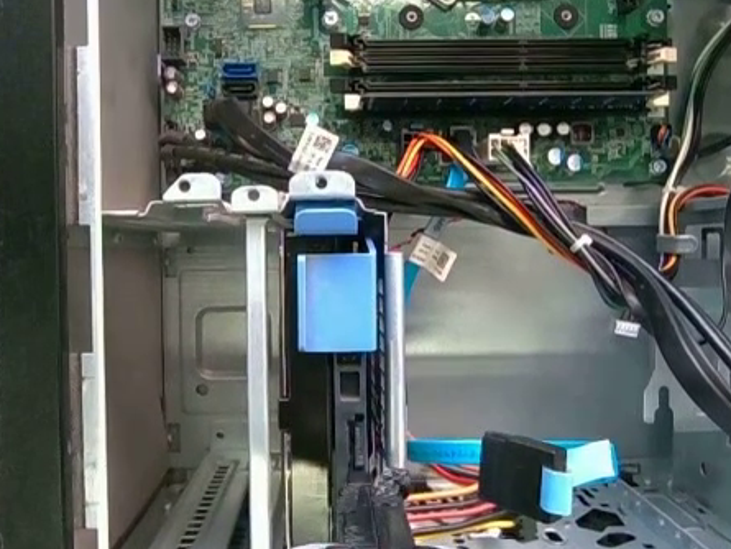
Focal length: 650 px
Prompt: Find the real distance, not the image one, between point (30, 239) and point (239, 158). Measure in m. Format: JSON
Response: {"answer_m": 0.115}

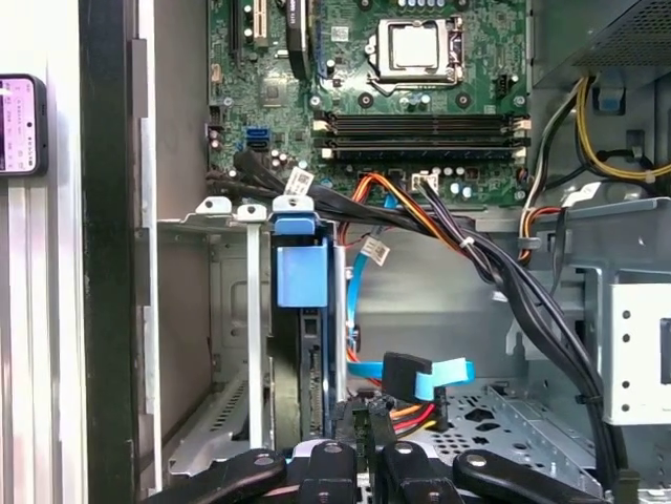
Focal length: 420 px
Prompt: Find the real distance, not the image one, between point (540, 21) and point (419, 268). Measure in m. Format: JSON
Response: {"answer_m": 0.211}

